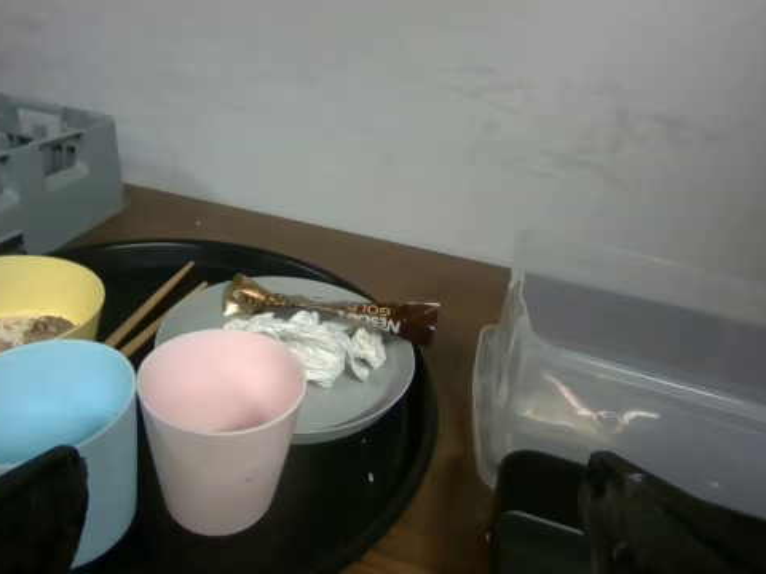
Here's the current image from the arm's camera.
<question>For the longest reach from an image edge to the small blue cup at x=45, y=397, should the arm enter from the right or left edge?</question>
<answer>right</answer>
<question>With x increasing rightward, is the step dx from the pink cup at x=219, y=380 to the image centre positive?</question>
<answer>yes</answer>
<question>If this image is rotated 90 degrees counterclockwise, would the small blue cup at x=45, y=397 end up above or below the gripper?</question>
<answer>below</answer>
